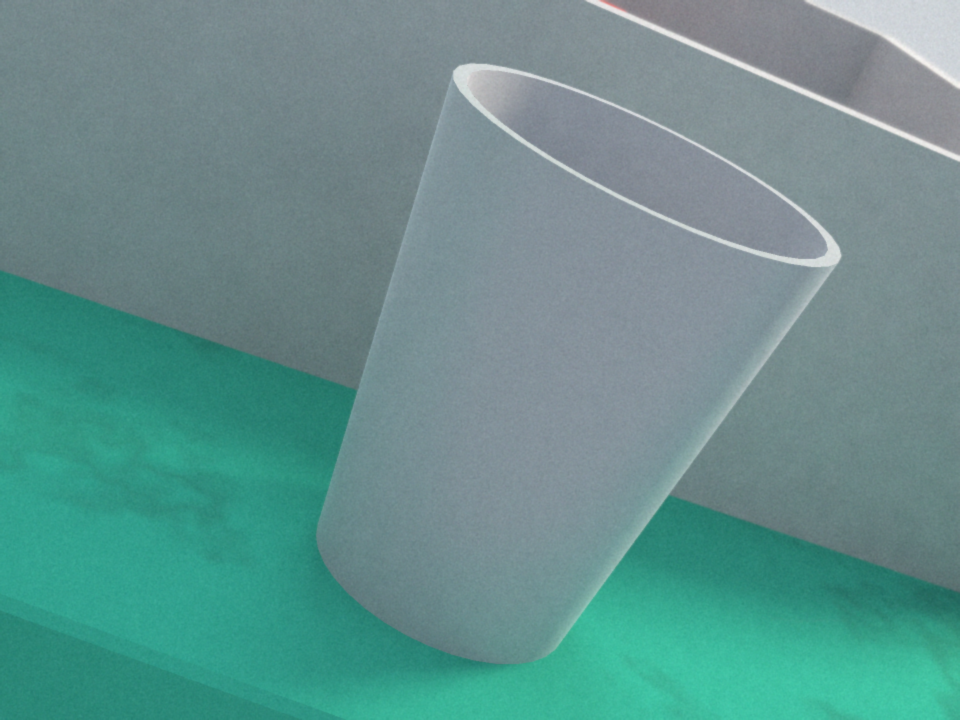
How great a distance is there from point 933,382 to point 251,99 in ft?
0.688

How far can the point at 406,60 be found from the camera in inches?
15.79

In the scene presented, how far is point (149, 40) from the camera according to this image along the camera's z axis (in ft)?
1.281

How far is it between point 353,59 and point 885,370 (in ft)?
0.579

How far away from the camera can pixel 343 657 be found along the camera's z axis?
1.049ft

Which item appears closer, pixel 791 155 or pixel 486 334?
pixel 486 334

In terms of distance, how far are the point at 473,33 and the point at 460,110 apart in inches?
3.79

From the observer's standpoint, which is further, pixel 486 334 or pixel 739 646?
pixel 739 646

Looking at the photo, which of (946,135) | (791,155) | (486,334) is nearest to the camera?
(486,334)

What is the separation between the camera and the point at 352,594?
1.120 ft

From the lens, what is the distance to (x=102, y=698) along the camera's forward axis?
0.297 m

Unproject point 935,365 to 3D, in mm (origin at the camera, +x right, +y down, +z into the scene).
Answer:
(130, 2, 460)

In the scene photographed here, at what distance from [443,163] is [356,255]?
0.362 ft

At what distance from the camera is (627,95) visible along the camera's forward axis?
41.3 centimetres

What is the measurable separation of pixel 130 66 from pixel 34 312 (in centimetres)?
6.5

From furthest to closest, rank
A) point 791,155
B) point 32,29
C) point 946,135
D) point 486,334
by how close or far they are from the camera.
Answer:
1. point 946,135
2. point 791,155
3. point 32,29
4. point 486,334

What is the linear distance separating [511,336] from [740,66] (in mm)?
145

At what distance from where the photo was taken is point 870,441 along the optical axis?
0.468m

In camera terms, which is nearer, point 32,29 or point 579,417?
point 579,417

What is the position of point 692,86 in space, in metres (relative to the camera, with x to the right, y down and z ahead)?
(0.055, -0.070, 0.414)

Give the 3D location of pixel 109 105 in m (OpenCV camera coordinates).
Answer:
(-0.091, -0.063, 0.396)

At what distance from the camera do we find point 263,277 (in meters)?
0.421

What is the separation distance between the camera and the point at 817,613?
1.432 ft
